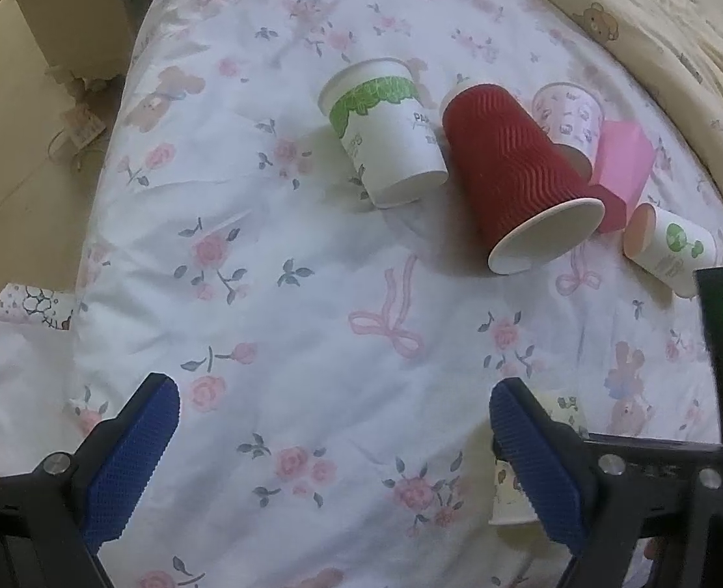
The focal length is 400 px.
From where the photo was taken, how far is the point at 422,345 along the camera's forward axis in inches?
9.49

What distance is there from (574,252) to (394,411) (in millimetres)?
192

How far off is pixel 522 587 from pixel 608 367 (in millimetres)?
171

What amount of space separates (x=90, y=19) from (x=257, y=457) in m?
0.788

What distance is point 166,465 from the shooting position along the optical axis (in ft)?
0.582

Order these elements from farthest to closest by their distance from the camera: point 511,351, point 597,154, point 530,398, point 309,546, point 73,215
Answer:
1. point 73,215
2. point 597,154
3. point 511,351
4. point 309,546
5. point 530,398

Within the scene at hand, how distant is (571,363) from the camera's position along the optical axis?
0.260m

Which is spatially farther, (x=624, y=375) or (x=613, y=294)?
(x=613, y=294)

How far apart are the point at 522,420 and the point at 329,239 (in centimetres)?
17.7

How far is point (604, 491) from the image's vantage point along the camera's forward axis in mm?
63

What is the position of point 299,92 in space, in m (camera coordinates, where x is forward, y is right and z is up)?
(0.272, -0.045, 0.151)

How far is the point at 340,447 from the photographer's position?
209 mm

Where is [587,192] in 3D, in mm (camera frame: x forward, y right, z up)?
(207, 136, 58)

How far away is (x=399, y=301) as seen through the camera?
0.806 feet

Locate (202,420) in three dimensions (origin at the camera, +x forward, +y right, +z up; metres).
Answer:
(0.189, -0.081, -0.067)

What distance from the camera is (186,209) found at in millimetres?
218

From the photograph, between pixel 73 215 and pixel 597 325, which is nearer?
pixel 597 325

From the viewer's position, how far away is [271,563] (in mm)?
172

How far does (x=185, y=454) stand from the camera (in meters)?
0.183

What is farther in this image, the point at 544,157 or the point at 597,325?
the point at 597,325

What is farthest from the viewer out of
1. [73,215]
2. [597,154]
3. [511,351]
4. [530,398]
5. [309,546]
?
[73,215]

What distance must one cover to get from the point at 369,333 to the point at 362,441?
0.063 m

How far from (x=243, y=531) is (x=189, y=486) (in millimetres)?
36
